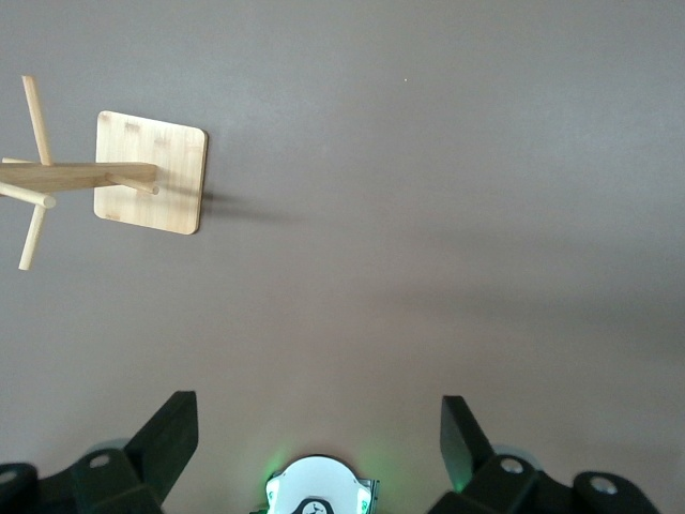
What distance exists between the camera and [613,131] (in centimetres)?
59.5

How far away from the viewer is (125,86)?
60.1 cm

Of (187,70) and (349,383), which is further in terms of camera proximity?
(349,383)

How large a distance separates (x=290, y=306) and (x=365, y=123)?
0.30 m

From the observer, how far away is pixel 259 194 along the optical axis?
0.63 metres

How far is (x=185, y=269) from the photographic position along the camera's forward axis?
0.66 m

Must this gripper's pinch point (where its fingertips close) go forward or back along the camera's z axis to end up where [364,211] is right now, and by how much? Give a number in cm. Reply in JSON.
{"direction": "forward", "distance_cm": 46.8}

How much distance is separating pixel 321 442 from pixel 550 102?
2.148 ft

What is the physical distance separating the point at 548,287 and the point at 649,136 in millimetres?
258

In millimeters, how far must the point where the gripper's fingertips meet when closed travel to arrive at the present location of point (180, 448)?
53

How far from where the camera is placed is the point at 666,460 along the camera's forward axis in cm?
71.1

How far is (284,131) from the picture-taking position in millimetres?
609

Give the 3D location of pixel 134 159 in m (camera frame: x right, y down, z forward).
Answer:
(-0.316, -0.153, 0.615)

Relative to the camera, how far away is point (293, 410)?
71.3cm

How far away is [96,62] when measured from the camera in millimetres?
595

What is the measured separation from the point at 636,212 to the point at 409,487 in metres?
0.59

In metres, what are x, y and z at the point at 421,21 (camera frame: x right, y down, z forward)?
(0.104, -0.332, 0.570)

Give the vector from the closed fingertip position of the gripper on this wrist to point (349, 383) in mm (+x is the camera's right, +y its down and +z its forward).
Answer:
(16, 143, 533)

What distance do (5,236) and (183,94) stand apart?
1.222 feet

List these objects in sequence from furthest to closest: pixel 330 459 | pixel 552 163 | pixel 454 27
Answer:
pixel 330 459 → pixel 552 163 → pixel 454 27

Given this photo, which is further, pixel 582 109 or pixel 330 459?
pixel 330 459

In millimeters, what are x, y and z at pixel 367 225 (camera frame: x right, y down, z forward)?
(33, -55, 636)

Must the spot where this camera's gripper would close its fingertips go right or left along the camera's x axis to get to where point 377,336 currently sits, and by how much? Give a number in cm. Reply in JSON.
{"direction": "right", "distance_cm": 6.2}

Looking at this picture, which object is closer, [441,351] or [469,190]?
[469,190]

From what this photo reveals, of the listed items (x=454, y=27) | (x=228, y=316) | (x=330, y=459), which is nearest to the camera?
(x=454, y=27)

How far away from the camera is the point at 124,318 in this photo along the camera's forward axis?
68.5 cm

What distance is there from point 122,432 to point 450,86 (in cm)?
79.2
